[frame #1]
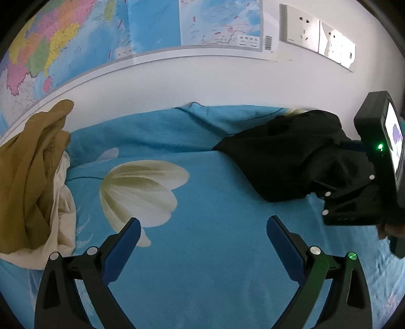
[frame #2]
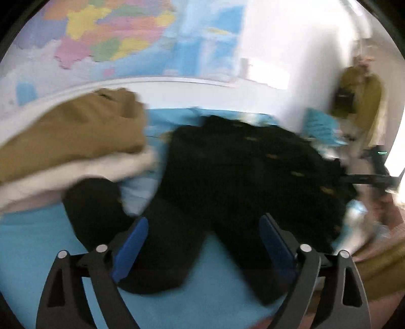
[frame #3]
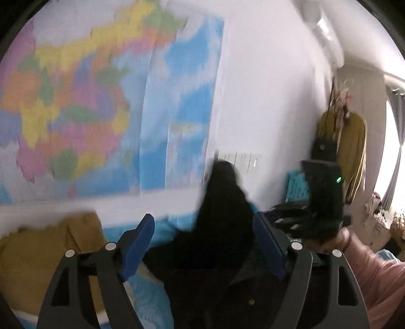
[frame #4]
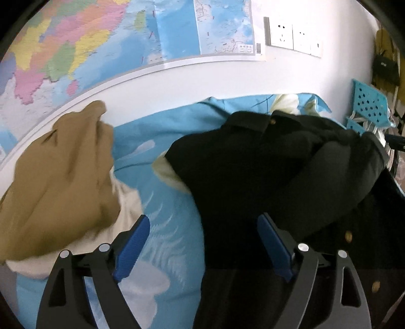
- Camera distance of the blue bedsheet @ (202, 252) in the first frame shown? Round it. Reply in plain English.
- From where the picture was taken, the blue bedsheet @ (202, 252) in the first frame shown is about 14 centimeters away.
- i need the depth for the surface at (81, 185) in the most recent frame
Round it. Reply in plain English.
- In camera coordinates, the surface at (81, 185) in the most recent frame has a depth of 11 centimeters.
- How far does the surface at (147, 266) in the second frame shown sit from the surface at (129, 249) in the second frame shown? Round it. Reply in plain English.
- The 3D distance between the surface at (129, 249) in the second frame shown and the surface at (147, 266) in the second frame shown comes to 8 centimeters.
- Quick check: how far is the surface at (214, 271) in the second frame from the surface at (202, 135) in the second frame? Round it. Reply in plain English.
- The distance of the surface at (214, 271) in the second frame from the surface at (202, 135) in the second frame is about 30 centimeters.
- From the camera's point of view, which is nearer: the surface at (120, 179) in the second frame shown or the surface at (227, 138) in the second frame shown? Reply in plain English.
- Of the surface at (120, 179) in the second frame shown and the surface at (227, 138) in the second frame shown, the lower depth value goes to the surface at (120, 179) in the second frame shown.
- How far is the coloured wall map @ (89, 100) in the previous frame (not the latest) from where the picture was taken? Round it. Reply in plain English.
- Measured from the camera, the coloured wall map @ (89, 100) in the previous frame (not the latest) is 24 centimeters away.
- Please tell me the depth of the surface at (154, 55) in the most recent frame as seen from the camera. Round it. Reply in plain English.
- The photo places the surface at (154, 55) in the most recent frame at a depth of 22 centimeters.
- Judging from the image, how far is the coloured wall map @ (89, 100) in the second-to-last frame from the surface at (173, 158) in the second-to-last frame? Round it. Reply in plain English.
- Taking depth into account, the coloured wall map @ (89, 100) in the second-to-last frame and the surface at (173, 158) in the second-to-last frame are 27 centimeters apart.
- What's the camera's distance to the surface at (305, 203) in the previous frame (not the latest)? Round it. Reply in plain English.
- The depth of the surface at (305, 203) in the previous frame (not the latest) is 24 centimeters.
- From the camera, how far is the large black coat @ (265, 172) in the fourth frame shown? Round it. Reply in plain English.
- The large black coat @ (265, 172) in the fourth frame shown lies at roughly 15 centimeters from the camera.
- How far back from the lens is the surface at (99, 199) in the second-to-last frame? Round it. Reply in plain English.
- The photo places the surface at (99, 199) in the second-to-last frame at a depth of 35 centimeters.
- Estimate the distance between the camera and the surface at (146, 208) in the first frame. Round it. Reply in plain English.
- The range from the camera to the surface at (146, 208) in the first frame is 18 centimeters.
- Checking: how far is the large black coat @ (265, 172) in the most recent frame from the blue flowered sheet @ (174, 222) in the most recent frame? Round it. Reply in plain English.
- distance from the large black coat @ (265, 172) in the most recent frame to the blue flowered sheet @ (174, 222) in the most recent frame is roughly 12 centimeters
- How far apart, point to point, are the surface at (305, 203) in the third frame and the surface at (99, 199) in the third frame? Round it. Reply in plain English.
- A straight line from the surface at (305, 203) in the third frame to the surface at (99, 199) in the third frame would be 48 centimeters long.
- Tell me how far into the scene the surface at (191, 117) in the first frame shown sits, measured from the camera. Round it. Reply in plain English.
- The distance from the camera to the surface at (191, 117) in the first frame shown is 25 centimeters.
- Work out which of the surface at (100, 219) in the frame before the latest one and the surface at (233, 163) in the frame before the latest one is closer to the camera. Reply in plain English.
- The nearer to the camera, of the surface at (100, 219) in the frame before the latest one and the surface at (233, 163) in the frame before the latest one, is the surface at (100, 219) in the frame before the latest one.
